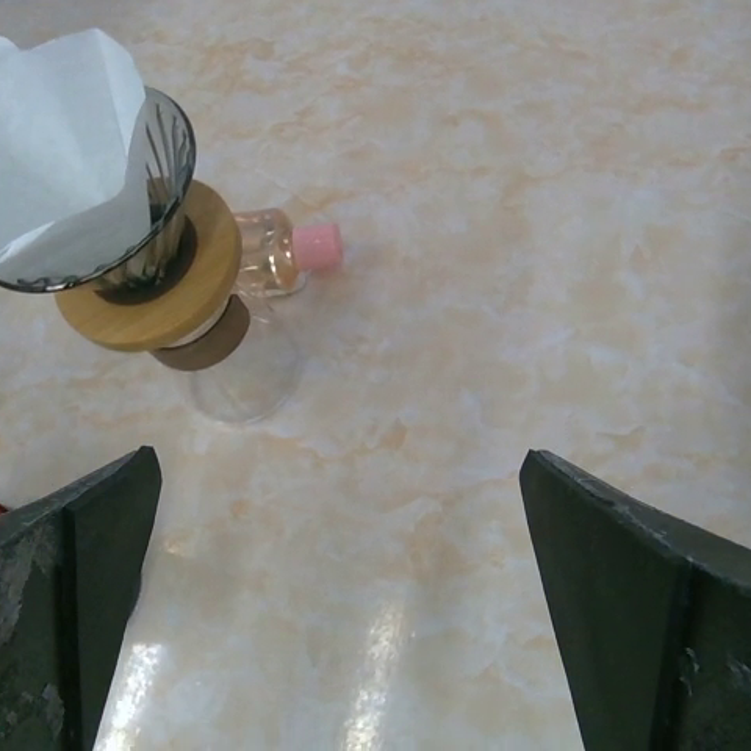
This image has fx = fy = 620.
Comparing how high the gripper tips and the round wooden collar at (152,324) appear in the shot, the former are lower.
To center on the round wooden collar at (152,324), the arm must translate left.
